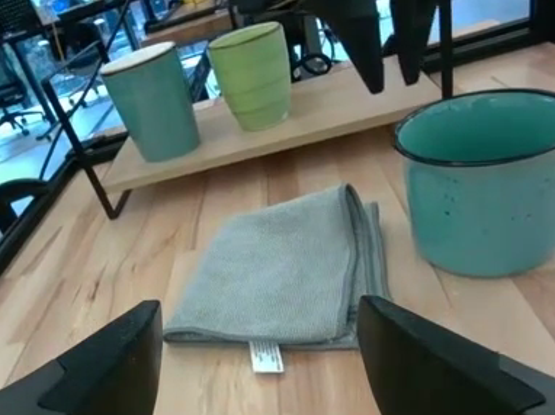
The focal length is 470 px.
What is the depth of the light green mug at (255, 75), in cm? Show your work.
Real size ≈ 12.1 cm
Edge pixels: (242, 29), (270, 127)
Size in the image = √((270 - 242)² + (127 - 29)²) = 102 px
Depth = focal length · real size / size in the image = 470 · 12.1 / 102 = 55.8 cm
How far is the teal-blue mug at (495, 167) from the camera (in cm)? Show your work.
Real size ≈ 13.6 cm
Edge pixels: (495, 90), (495, 276)
Size in the image = 276 - 90 = 186 px
Depth = focal length · real size / size in the image = 470 · 13.6 / 186 = 34.4 cm
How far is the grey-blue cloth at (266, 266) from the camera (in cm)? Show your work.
Real size ≈ 15.2 cm
Edge pixels: (198, 266), (384, 266)
Size in the image = 384 - 198 = 186 px
Depth = focal length · real size / size in the image = 470 · 15.2 / 186 = 38.4 cm
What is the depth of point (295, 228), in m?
0.40
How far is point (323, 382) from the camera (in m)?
0.30
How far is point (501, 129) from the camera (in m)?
0.34
